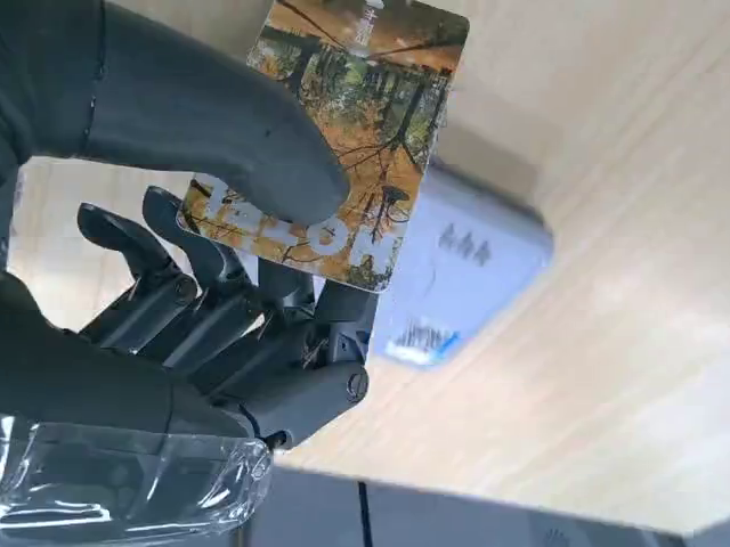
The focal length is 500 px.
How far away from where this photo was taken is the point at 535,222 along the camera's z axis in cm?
19.0

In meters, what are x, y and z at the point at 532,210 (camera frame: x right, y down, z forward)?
(0.069, -0.026, 0.210)

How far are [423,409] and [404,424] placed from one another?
1.9 centimetres

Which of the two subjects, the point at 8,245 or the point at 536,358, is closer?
the point at 8,245

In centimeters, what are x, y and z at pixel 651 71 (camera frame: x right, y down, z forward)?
(10.0, -7.1, 18.0)

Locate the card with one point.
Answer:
[340,154]

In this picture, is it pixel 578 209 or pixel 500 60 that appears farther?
pixel 578 209

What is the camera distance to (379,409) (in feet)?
0.983

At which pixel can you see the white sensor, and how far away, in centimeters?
[468, 275], 19.5 centimeters

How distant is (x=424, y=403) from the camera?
0.301 meters

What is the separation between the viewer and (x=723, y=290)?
263mm

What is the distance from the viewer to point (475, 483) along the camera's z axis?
1.250ft

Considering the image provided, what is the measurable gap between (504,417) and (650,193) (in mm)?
168

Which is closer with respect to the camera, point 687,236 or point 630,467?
point 687,236

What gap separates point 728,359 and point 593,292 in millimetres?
122

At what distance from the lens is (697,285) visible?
258 mm

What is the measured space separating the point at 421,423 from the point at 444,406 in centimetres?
2.1

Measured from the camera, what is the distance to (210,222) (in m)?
0.121

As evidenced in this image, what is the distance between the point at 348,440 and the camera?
32.0cm
